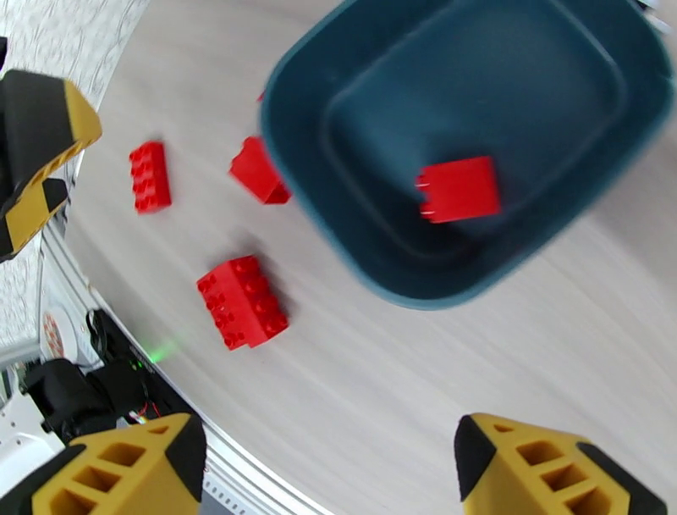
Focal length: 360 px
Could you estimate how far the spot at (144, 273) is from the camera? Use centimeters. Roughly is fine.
Roughly 33cm.

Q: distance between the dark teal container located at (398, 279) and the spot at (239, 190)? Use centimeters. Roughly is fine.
Roughly 15cm.

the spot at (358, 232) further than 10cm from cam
Yes.

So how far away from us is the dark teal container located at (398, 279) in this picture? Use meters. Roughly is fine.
Roughly 0.19m.

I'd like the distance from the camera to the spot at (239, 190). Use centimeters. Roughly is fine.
Roughly 27cm.

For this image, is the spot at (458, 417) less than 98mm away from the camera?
No.

